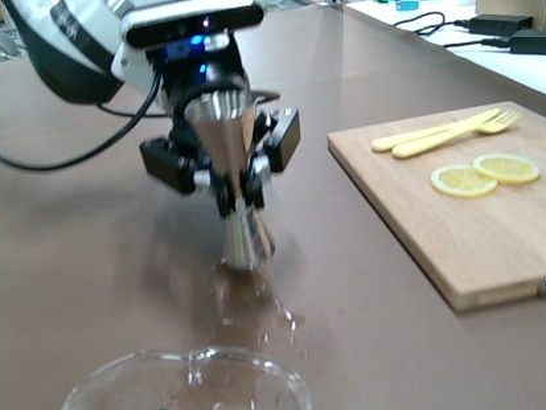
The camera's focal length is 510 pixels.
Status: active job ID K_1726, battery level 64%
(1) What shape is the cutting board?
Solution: The cutting board is rectangular.
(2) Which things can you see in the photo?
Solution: I can see a robot arm with a gripper, a metal jigger, a clear glass, a wooden board, two lemon slices, yellow utensils, black cables and a brown table.
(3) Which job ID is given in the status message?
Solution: K_1726
(4) For this image, determine the depth of the jigger located at [232, 179].
Solution: ~33.8 centimeters
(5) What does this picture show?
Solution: A robot arm grips a metal jigger over a brown table with some spilled liquid, near a clear glass and a wooden cutting board.
(6) I'd like the distance from the camera to the point at [323, 303].
Solution: ~38.6 centimeters
